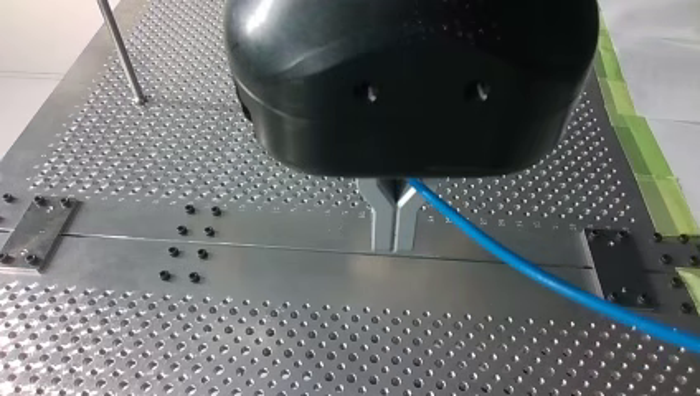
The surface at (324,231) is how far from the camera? It's 56.0 cm away.
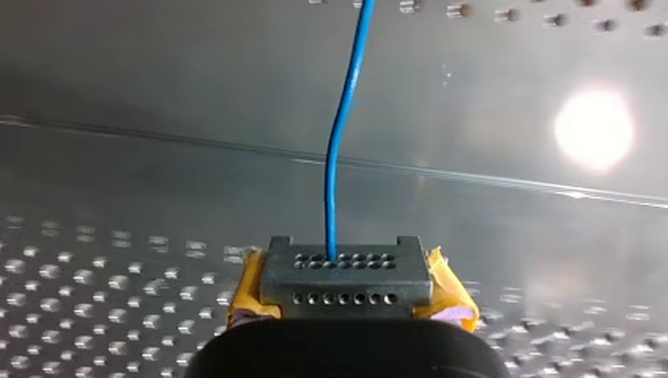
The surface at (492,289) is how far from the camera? It's 23.1 cm away.
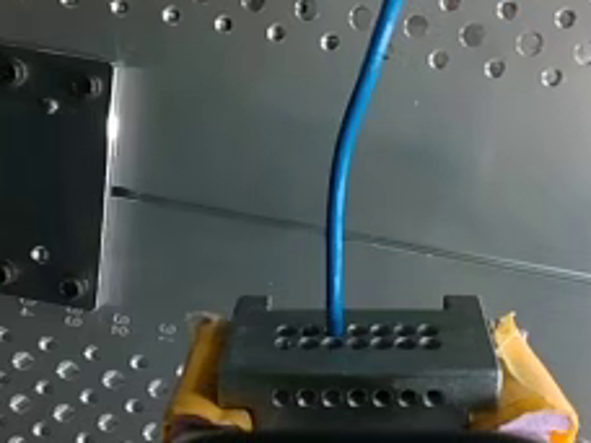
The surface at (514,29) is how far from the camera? It's 27.0 cm away.
